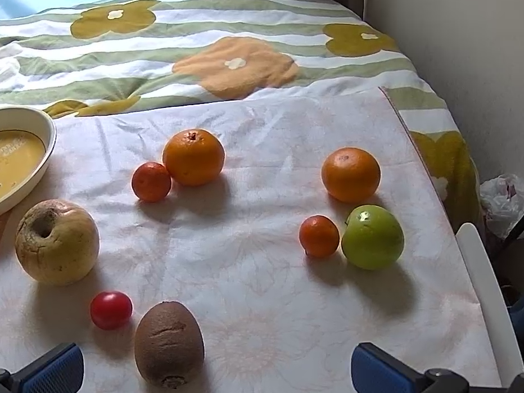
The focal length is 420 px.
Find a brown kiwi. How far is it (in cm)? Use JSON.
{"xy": [168, 343], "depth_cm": 28.1}
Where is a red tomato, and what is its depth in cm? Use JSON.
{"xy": [111, 309], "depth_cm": 31.2}
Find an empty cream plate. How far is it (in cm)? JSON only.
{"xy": [43, 124], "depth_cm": 45.5}
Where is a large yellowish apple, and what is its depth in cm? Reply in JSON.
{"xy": [57, 242], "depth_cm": 31.1}
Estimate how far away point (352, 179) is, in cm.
38.0
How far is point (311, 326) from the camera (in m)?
0.32
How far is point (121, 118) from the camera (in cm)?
50.0
